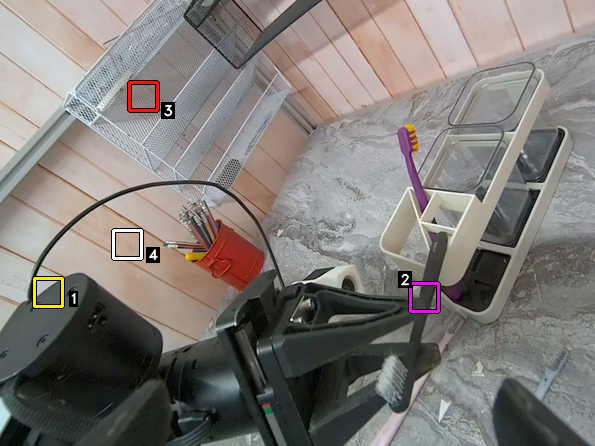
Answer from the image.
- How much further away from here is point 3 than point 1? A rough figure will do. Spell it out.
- Forty-nine centimetres
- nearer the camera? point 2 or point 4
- Point 2
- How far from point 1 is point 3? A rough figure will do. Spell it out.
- Fifty-eight centimetres
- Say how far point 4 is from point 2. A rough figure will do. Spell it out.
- Seventy-two centimetres
